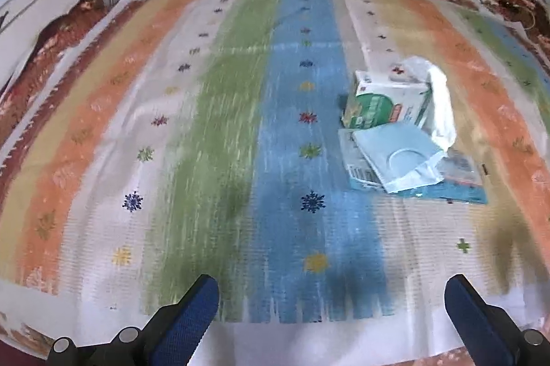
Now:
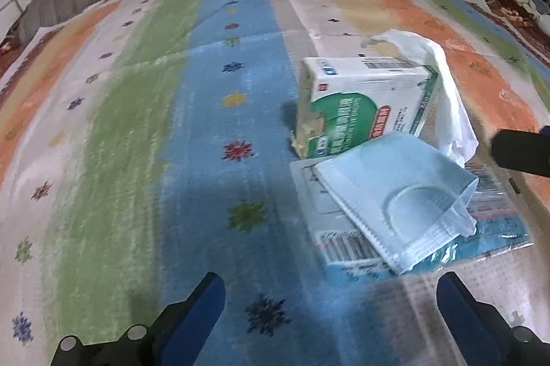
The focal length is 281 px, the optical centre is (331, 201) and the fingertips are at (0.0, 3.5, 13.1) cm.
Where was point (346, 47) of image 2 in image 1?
[386, 60]
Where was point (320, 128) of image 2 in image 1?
[359, 111]
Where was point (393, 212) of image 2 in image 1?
[391, 161]
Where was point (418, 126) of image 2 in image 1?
[421, 120]
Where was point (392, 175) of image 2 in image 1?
[395, 143]
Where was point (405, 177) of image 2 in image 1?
[401, 145]
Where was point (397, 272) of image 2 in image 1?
[388, 191]
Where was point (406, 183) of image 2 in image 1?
[402, 147]
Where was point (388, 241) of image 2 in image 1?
[386, 175]
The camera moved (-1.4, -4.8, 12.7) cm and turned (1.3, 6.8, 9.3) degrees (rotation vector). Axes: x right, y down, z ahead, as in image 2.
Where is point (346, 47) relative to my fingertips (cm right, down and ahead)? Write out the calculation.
Same point in image 1: (386, 60)
Lens distortion: too large to triangulate
Depth ≈ 29.2 cm
Right of the camera ≈ 1.8 cm
Down from the camera ≈ -18.0 cm
Offset = (right, down, depth) - fingertips = (1.8, -18.0, 29.2) - (0.0, 3.5, 13.1) = (1.8, -21.5, 16.1) cm
Would closing now pinch that exact spot? no
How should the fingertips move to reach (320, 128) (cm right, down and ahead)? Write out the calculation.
Same point in image 1: (359, 111)
Lens distortion: too large to triangulate
Depth ≈ 17.5 cm
Right of the camera ≈ -0.7 cm
Down from the camera ≈ -4.7 cm
Offset = (right, down, depth) - fingertips = (-0.7, -4.7, 17.5) - (0.0, 3.5, 13.1) = (-0.7, -8.2, 4.4) cm
Would closing now pinch that exact spot? no
